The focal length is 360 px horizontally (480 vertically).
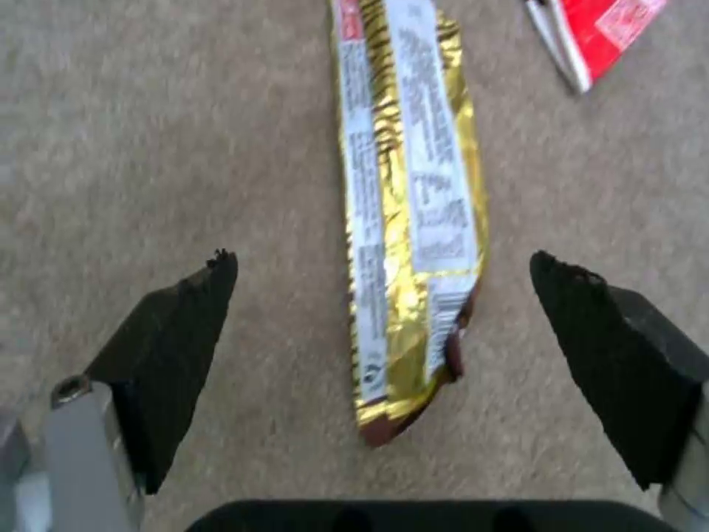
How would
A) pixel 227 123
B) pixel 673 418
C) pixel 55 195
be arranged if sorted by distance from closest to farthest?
1. pixel 673 418
2. pixel 55 195
3. pixel 227 123

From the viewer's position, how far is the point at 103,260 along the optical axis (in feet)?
0.470

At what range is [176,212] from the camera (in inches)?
6.12

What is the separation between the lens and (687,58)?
30.8 cm

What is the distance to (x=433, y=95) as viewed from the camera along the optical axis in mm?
187

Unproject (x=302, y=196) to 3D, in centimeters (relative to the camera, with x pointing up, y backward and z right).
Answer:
(2.6, -17.4, -2.5)

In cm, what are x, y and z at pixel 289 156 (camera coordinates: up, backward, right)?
(4.1, -17.7, -3.2)

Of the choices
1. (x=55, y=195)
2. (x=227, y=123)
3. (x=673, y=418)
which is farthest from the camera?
(x=227, y=123)

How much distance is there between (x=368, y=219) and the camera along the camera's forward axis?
16.5 cm

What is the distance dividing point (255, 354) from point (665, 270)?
27.3 centimetres

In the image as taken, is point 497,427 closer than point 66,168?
No

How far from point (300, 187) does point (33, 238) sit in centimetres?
10.6

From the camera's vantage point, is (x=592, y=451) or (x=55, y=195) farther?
(x=592, y=451)

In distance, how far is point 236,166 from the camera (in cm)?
16.8

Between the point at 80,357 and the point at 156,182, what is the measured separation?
0.195 feet

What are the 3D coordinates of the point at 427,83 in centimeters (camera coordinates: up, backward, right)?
(7.2, -18.7, 3.8)

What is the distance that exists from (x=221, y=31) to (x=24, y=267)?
0.115m

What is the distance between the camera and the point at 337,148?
18.6 centimetres

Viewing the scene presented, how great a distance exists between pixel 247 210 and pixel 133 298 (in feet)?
0.176

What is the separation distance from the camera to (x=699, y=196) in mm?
272

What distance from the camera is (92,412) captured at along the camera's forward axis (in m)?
0.065

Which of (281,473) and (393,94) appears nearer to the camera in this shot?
(281,473)

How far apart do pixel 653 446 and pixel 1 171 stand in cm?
21.9
